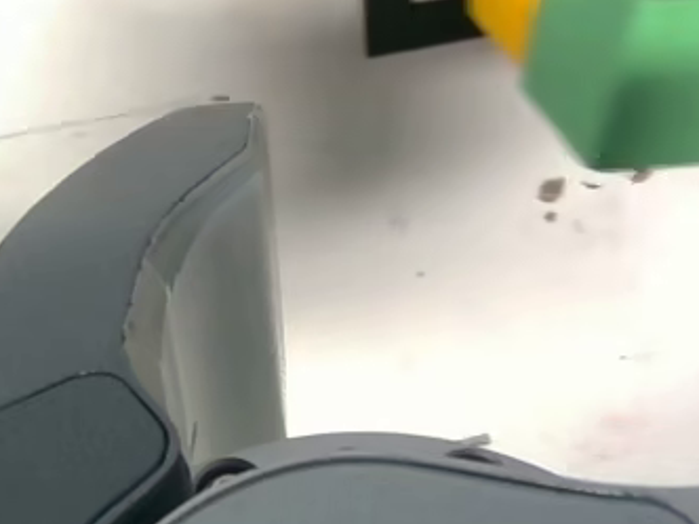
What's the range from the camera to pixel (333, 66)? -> 286 millimeters
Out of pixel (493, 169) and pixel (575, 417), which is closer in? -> pixel (493, 169)
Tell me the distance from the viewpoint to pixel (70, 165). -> 286 millimeters
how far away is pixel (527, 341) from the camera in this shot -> 410 millimeters
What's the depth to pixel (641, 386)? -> 456 millimeters
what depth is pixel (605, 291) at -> 400 millimeters
